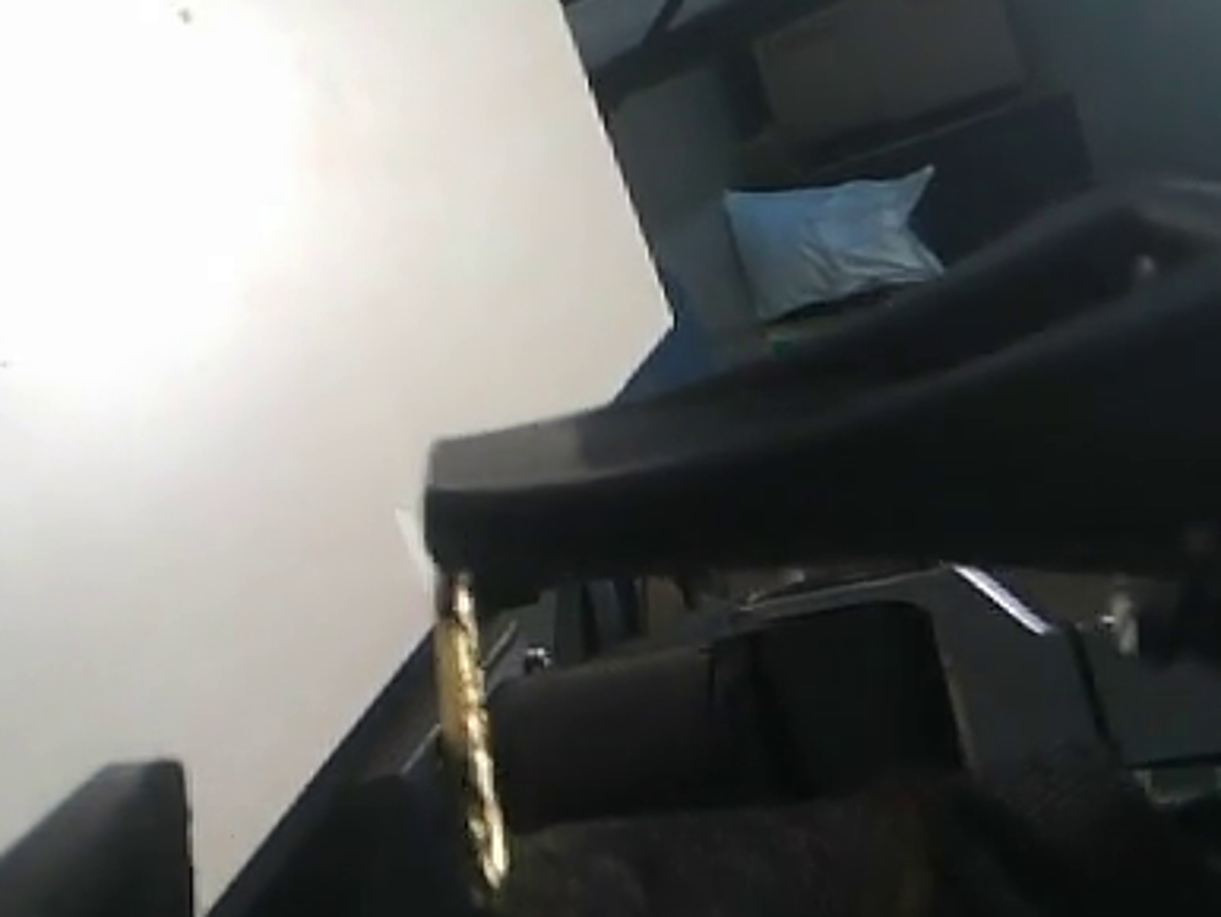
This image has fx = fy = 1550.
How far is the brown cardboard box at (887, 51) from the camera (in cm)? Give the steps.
Physical size ≈ 51.4 cm
Edges: (768, 89), (1003, 15)
Apparent size = √((1003 − 768)² + (89 − 15)²) = 246 px
Distance = focal length × physical size ÷ apparent size = 1550 × 51.4 ÷ 246 = 323.9 cm
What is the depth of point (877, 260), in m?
3.292
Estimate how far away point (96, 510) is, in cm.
41.8
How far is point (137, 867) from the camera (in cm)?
10.1
